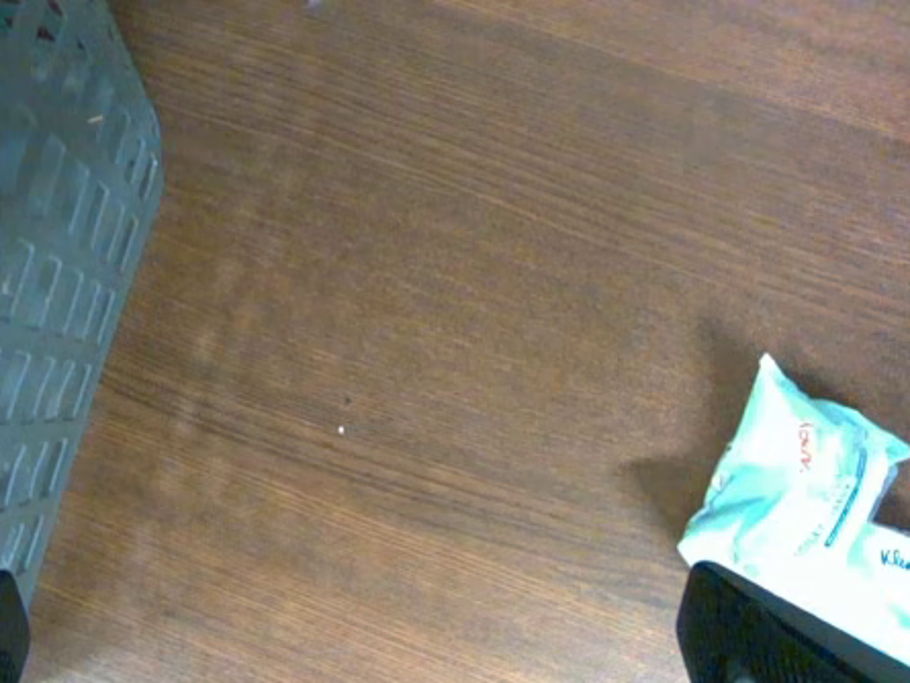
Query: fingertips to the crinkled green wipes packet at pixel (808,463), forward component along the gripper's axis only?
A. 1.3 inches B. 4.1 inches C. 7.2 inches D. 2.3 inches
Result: C.
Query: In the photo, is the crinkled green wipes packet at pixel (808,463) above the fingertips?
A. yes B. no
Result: A.
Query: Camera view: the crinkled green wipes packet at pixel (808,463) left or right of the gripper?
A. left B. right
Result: B.
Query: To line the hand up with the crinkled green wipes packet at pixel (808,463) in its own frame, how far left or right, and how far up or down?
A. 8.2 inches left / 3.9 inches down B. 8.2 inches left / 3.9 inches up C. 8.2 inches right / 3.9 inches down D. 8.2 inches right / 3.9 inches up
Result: C.
